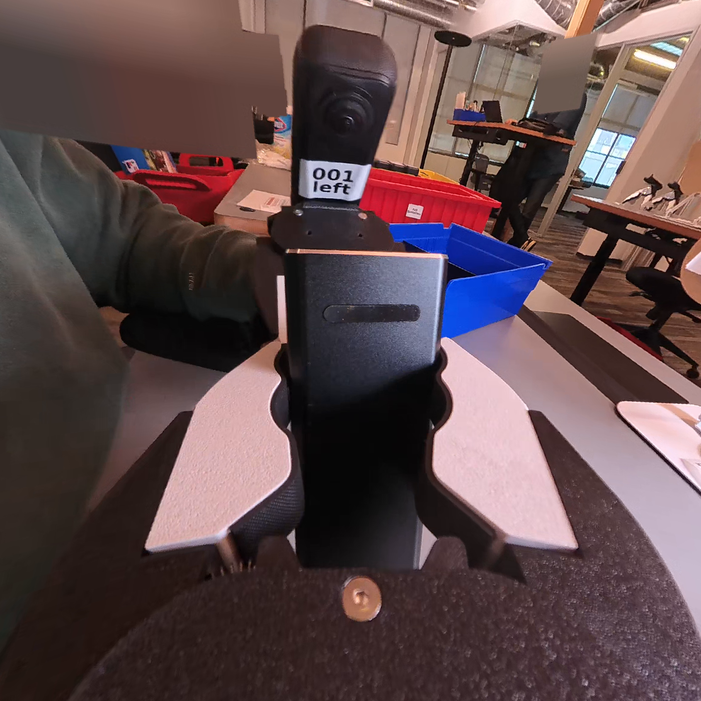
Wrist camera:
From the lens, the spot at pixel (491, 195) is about 368.7cm away.
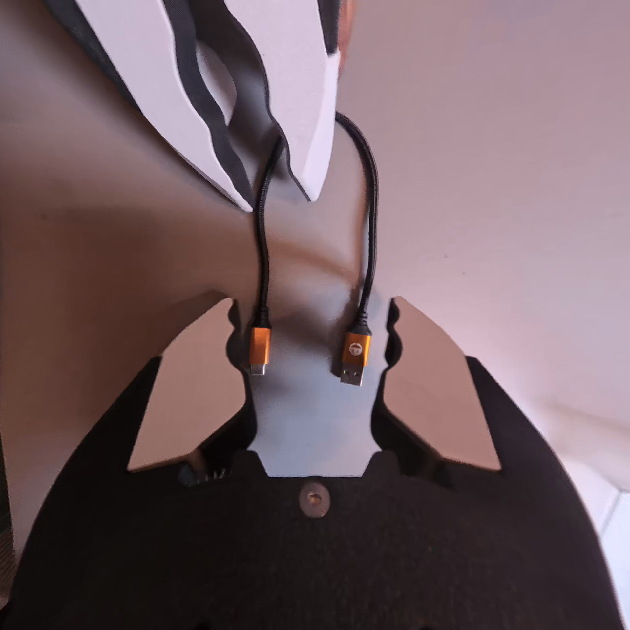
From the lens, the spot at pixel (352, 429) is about 16.0cm away.
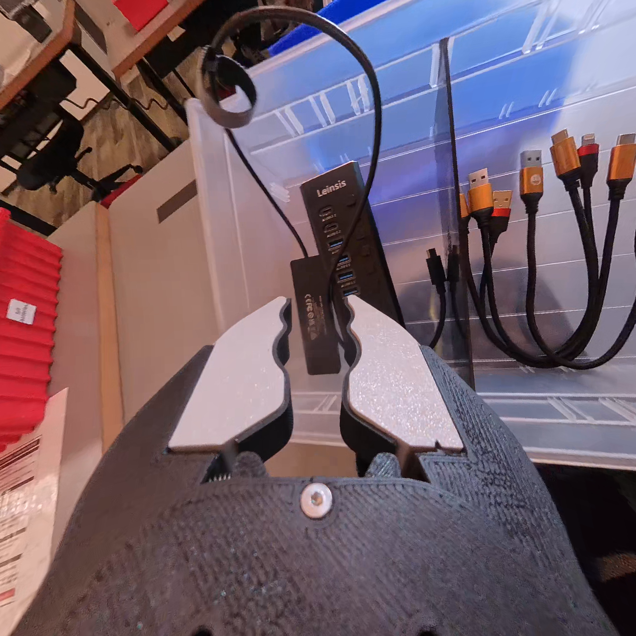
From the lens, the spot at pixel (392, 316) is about 18.0cm away.
